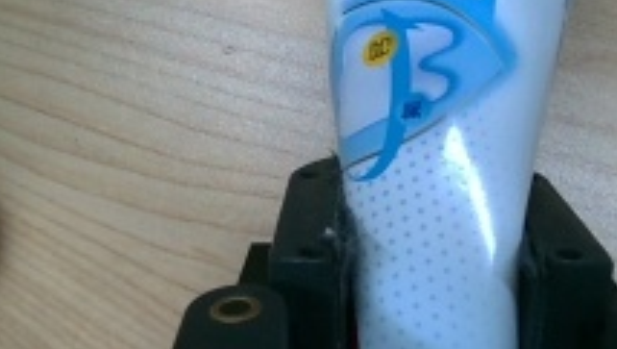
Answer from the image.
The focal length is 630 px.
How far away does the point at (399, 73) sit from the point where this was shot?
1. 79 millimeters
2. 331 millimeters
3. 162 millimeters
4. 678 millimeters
1.
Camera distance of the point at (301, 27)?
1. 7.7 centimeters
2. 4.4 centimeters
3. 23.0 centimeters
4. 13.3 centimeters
4.
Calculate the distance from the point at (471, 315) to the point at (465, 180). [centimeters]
1.6 centimeters.
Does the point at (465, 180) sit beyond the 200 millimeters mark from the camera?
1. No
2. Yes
1.
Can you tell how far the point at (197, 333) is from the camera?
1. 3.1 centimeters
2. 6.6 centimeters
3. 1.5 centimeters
2.
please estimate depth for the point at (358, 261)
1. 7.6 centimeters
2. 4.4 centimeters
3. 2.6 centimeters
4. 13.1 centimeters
1.
